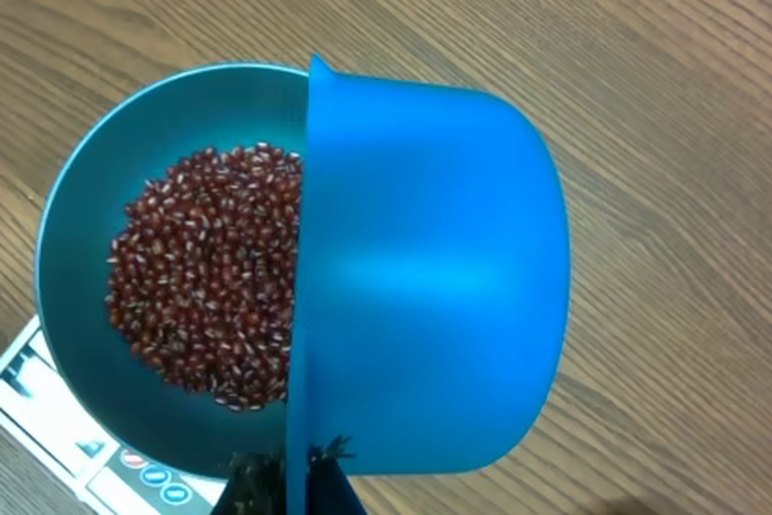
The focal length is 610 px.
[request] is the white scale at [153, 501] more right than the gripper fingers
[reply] No
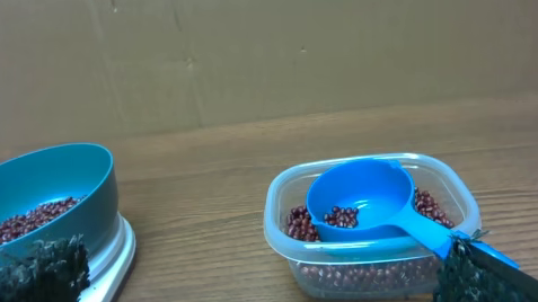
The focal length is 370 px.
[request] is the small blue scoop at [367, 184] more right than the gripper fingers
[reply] Yes
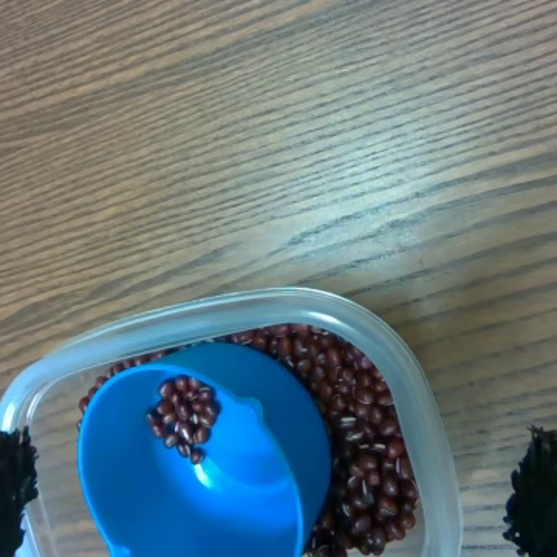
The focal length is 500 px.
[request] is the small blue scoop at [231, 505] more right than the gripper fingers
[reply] No
